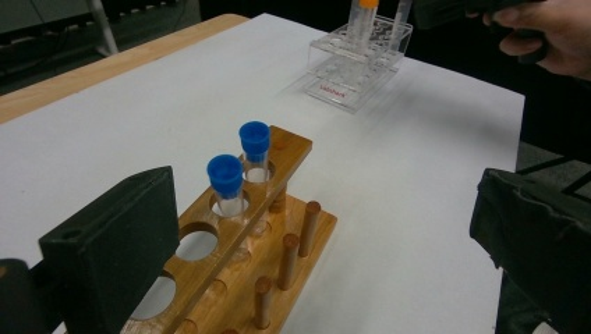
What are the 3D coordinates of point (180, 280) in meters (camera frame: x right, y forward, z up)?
(-0.053, 0.138, -0.052)

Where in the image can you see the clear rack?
(358,63)

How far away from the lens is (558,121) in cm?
110.6

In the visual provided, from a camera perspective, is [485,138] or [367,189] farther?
[485,138]

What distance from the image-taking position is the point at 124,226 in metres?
0.064

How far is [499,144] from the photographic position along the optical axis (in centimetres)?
37.2

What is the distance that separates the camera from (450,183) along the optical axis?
0.318 m

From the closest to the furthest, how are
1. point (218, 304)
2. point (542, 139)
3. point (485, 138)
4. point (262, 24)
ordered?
point (218, 304)
point (485, 138)
point (262, 24)
point (542, 139)

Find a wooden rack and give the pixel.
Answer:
(279,230)

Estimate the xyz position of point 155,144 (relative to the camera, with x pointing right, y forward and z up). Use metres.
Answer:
(-0.152, 0.327, 0.025)

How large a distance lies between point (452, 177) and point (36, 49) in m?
2.190

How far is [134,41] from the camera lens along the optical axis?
1.845m

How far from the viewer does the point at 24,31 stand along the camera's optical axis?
1.675 meters

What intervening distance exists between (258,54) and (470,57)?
785 millimetres

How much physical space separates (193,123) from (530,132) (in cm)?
133.0

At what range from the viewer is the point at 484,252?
0.260 m

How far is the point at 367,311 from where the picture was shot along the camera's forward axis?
0.716 feet

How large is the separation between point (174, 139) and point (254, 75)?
6.67 inches

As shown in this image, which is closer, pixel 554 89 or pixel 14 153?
pixel 14 153
